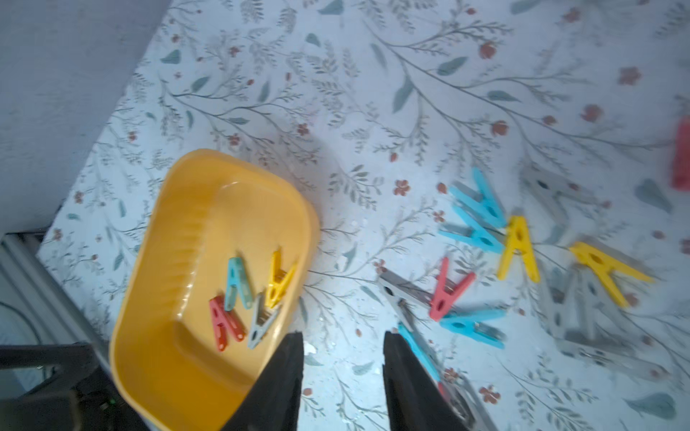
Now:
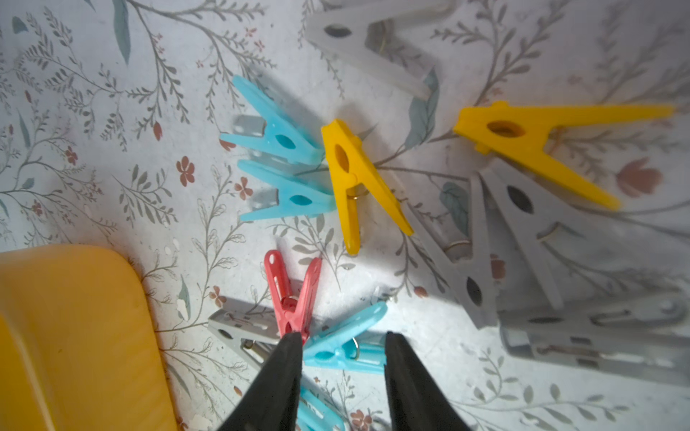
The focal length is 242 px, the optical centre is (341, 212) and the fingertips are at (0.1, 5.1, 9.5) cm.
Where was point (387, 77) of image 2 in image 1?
[552, 211]
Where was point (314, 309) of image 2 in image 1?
[456, 299]
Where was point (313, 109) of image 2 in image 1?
[502, 201]
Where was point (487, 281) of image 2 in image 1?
[566, 316]
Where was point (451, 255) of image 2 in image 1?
[554, 300]
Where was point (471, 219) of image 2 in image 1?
[568, 288]
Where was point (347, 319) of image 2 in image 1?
[472, 312]
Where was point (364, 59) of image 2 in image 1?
[547, 200]
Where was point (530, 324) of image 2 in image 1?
[577, 343]
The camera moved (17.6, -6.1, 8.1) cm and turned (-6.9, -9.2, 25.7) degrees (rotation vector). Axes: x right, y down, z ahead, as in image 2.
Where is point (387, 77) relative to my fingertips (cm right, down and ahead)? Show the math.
Same point in image 1: (552, 211)
Lens distortion: small
Corrected for the turn = (552, 211) rotated by (6.9, 9.2, -25.7) degrees = (606, 58)
Disparity in x = 606 − 387 = 219 px
Pixels from centre = 606 − 341 = 265 px
Depth = (focal length × move right − pixels from centre × move ahead) ÷ disparity = (242 × 17.6 − 265 × 8.1) ÷ 219 = (4259.2 − 2146.5) ÷ 219 = 2112.7 ÷ 219 = 9.6 cm
Right of the camera ≈ 1.8 cm
Down from the camera ≈ -5.0 cm
Offset = (right, down, depth) − fingertips = (1.8, -5.0, 9.6) − (0.1, 5.1, 9.5) = (1.7, -10.1, 0.1) cm
Between the fingers? no
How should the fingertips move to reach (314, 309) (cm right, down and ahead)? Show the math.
Same point in image 1: (456, 299)
Lens distortion: small
Corrected for the turn = (456, 299) rotated by (6.9, 9.2, -25.7) degrees = (527, 204)
Disparity in x = 527 − 314 = 213 px
Pixels from centre = 527 − 341 = 186 px
Depth = (focal length × move right − pixels from centre × move ahead) ÷ disparity = (242 × 17.6 − 186 × 8.1) ÷ 213 = (4259.2 − 1506.6) ÷ 213 = 2752.6 ÷ 213 = 12.9 cm
Right of the camera ≈ -1.4 cm
Down from the camera ≈ 4.9 cm
Offset = (right, down, depth) − fingertips = (-1.4, 4.9, 12.9) − (0.1, 5.1, 9.5) = (-1.5, -0.2, 3.4) cm
Between the fingers? no
